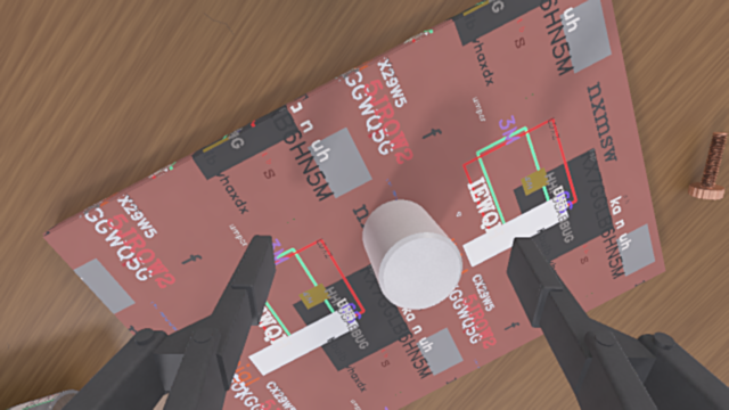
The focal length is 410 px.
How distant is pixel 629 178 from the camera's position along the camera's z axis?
7.76 inches

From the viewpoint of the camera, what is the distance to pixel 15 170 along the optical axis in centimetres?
15.9

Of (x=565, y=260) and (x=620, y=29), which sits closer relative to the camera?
(x=620, y=29)

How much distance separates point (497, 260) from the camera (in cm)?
20.0

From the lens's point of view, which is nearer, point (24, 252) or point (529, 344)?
point (24, 252)

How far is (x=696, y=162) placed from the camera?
8.37 inches

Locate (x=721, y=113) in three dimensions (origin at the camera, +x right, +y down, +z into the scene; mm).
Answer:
(179, -46, 205)

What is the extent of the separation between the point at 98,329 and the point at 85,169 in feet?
0.251

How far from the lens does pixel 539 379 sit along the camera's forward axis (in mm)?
247

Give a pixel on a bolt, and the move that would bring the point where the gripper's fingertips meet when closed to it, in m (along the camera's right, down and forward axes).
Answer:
[711, 171], offset (0.164, -0.035, 0.054)

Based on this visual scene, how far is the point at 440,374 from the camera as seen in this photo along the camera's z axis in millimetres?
219

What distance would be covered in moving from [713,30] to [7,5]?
0.290m

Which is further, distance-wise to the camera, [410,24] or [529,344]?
[529,344]

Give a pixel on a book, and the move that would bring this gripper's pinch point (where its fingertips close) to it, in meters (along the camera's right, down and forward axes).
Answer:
(378,133), offset (-0.004, -0.048, 0.017)

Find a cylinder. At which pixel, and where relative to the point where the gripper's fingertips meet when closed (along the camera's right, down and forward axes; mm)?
(411, 255), offset (7, 0, -5)

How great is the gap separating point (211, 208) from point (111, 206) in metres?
0.037

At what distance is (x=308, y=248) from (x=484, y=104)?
0.098m

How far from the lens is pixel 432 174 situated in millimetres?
179

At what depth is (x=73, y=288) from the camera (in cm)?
17.9

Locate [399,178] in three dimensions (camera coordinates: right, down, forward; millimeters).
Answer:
(15, -12, 177)
